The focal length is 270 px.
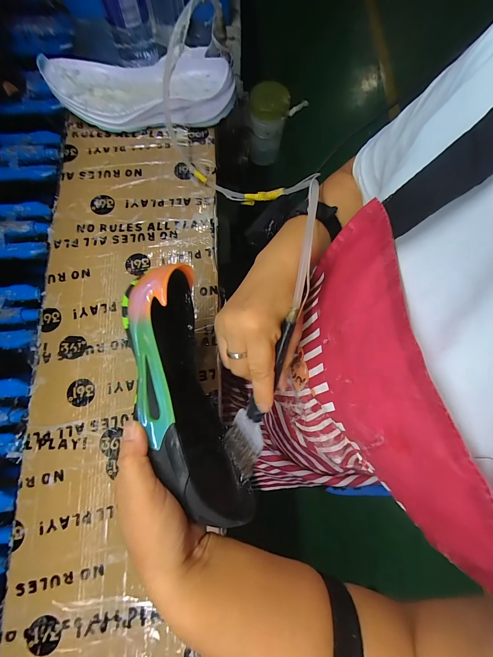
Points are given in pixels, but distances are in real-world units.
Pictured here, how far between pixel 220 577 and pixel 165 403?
122 mm

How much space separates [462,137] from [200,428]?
0.969 feet

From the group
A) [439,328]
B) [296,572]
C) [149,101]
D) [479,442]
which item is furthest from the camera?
[149,101]

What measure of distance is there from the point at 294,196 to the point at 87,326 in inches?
12.54

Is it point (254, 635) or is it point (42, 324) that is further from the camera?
point (42, 324)

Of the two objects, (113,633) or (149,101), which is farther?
(149,101)

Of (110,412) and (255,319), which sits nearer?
(255,319)

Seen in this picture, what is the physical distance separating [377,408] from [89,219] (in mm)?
432

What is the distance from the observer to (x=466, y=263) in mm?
160

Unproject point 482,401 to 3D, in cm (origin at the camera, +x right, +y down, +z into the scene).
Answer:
(13.0, 4.0, 15.0)

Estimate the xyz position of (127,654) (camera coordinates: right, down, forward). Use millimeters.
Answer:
(-125, 342, 287)

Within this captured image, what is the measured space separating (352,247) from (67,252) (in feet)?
1.23

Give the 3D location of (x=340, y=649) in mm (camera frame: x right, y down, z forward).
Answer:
(60, 204, 174)

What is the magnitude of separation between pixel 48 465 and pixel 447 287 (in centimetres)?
43.0

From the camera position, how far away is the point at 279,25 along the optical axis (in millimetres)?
559

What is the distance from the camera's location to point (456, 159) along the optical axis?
0.553 feet

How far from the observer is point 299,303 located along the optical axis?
0.678ft

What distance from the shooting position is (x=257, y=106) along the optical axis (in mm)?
505

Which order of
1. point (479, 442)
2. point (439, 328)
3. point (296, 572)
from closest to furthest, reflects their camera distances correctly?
point (479, 442) → point (439, 328) → point (296, 572)

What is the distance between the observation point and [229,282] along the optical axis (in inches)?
46.08

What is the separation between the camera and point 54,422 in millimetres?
331

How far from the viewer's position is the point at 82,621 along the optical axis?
291mm

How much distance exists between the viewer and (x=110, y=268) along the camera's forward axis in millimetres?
378
